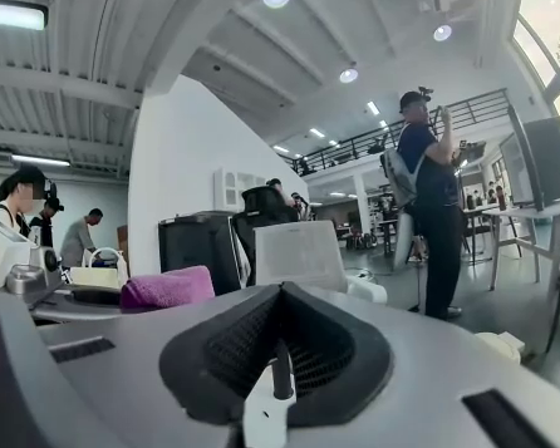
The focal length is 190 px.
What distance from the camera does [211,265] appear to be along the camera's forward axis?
1.370 m

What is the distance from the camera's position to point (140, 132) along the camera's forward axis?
1.331 meters

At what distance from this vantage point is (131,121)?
184.3cm

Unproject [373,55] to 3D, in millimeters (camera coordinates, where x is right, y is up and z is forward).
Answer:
(2839, 4850, 3944)

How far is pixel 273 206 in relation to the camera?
1157 millimetres

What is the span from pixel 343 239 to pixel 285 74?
17.687ft

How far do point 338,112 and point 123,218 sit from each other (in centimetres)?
679.5

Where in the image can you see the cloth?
(166, 286)

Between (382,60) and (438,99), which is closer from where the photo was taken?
(438,99)

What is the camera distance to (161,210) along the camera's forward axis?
149.7 cm

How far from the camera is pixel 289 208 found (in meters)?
1.131

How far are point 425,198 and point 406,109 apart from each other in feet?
2.074

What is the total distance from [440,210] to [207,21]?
1965 millimetres

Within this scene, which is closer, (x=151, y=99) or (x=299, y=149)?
(x=151, y=99)

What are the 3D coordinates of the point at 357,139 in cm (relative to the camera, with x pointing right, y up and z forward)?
(253.4, 266.6, 550.7)

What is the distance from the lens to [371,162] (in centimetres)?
498.0

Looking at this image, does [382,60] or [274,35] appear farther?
[382,60]

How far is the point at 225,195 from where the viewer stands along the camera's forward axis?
2.738 metres
